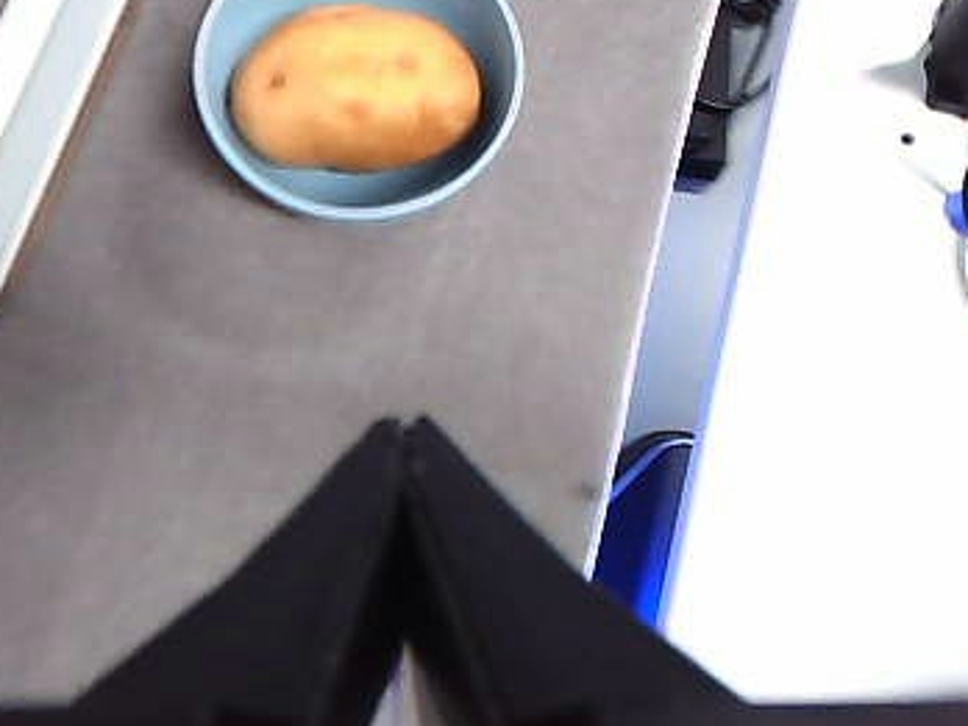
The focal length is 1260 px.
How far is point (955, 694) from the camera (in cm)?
44.0
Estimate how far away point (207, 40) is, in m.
0.458
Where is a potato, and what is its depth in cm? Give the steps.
Position in the image: (354, 84)
Endpoints: (235, 87), (479, 87)
Apparent size = 479 − 235 = 244 px
True size ≈ 9.0 cm
Depth = focal length × true size ÷ apparent size = 1260 × 9.0 ÷ 244 = 46.5 cm
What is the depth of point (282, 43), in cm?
45.9
